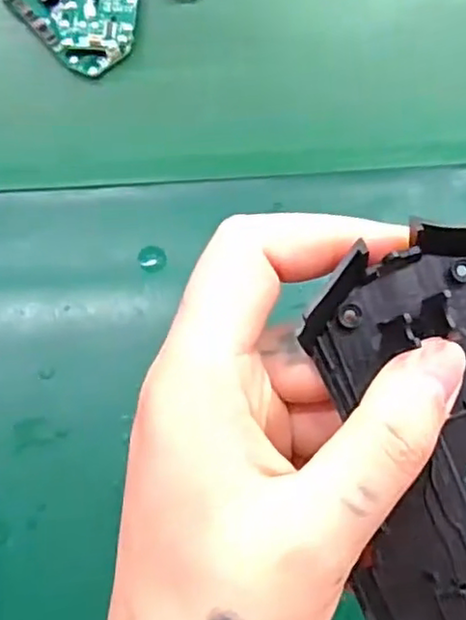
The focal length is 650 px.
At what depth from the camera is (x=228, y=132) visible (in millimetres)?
408

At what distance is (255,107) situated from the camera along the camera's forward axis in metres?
0.41

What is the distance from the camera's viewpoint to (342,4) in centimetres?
40.5

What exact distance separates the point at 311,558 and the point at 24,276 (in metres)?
0.27

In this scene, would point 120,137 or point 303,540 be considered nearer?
point 303,540

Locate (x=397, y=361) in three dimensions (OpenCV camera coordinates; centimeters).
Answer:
(3.9, 1.2, 15.0)

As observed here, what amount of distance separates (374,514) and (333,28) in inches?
13.75

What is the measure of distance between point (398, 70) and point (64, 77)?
203 mm

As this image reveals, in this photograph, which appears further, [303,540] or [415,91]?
[415,91]

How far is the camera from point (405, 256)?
157 millimetres

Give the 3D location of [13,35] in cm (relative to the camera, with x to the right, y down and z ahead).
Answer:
(-13.2, -16.6, 41.0)

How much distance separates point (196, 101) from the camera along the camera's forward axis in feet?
1.33

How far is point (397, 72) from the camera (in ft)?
1.31

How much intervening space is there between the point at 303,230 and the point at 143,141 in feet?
0.88

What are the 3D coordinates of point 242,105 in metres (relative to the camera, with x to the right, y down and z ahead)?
(0.007, -0.128, 0.411)

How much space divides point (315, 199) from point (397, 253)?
0.21 metres

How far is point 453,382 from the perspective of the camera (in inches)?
5.95

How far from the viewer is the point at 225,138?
407 millimetres

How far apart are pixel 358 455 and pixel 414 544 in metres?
0.03

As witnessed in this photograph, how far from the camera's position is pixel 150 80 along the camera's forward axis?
40.2 centimetres

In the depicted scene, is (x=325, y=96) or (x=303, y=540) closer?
(x=303, y=540)
